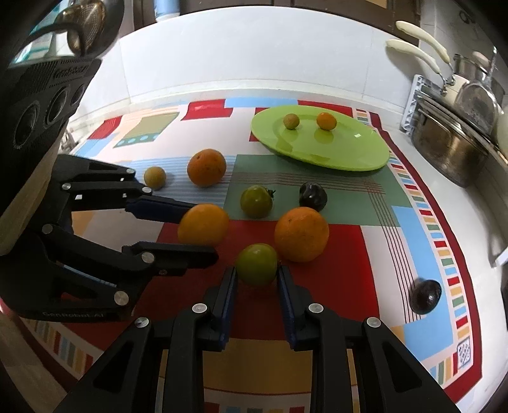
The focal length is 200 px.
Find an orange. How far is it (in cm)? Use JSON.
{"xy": [302, 233], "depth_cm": 12.5}
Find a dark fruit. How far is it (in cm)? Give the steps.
Position in the image: (313, 195)
Edges: (299, 191), (327, 200)
Size in the image = √((327 - 299)² + (200 - 191)²) = 29 px
Physical size ≈ 2.6 cm
Depth = focal length · physical size / size in the image = 200 · 2.6 / 29 = 17.9 cm
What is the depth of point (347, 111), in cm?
34.7
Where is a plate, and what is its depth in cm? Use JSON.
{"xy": [353, 146], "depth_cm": 25.8}
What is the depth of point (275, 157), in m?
0.24
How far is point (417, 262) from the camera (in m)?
0.14
